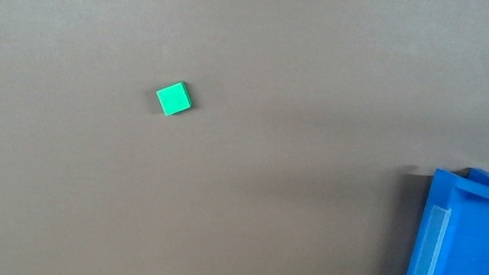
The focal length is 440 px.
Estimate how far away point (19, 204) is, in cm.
62.6
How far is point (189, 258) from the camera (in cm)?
63.9
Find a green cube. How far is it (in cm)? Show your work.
Location: (172, 97)
Edges: (160, 104), (188, 93)
Size in pixels = √((188 − 160)² + (104 − 93)²) = 30 px
Physical size ≈ 4.0 cm
Distance from the camera = focal length × physical size ÷ size in pixels = 440 × 4.0 ÷ 30 = 58.7 cm
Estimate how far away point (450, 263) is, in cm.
63.4
